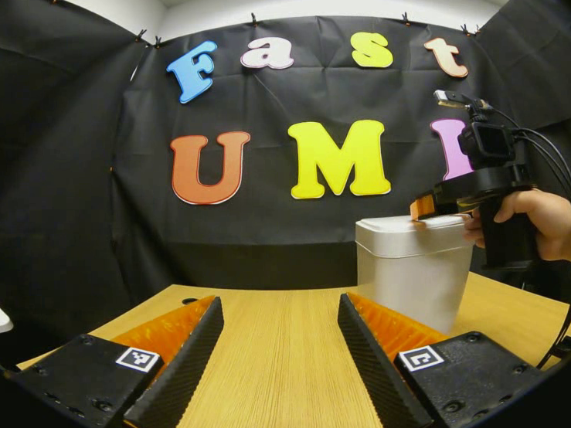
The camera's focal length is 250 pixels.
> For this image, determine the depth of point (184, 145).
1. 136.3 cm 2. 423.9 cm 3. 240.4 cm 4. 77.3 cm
4
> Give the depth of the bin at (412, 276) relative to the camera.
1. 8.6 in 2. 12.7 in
2
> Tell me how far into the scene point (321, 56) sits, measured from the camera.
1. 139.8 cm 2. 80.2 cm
2
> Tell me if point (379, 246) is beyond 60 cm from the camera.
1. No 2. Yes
1
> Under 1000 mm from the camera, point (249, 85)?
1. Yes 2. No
1
